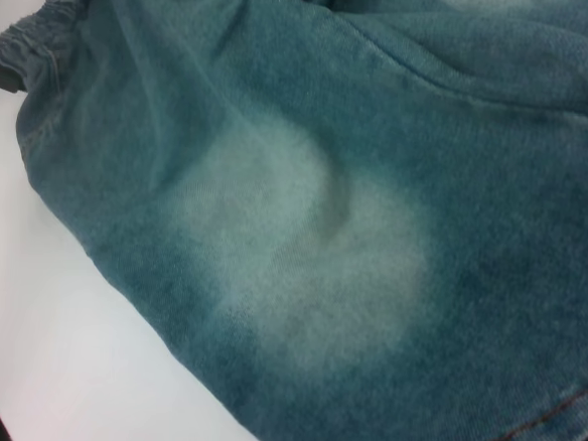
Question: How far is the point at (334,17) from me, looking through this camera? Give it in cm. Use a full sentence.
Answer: From the viewpoint of this photo, the point at (334,17) is 28.4 cm away.

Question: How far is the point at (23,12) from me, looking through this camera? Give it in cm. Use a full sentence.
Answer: From the viewpoint of this photo, the point at (23,12) is 59.5 cm away.

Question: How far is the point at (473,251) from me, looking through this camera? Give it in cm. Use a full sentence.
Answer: From the viewpoint of this photo, the point at (473,251) is 22.8 cm away.

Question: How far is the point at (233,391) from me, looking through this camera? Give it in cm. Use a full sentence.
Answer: From the viewpoint of this photo, the point at (233,391) is 26.5 cm away.

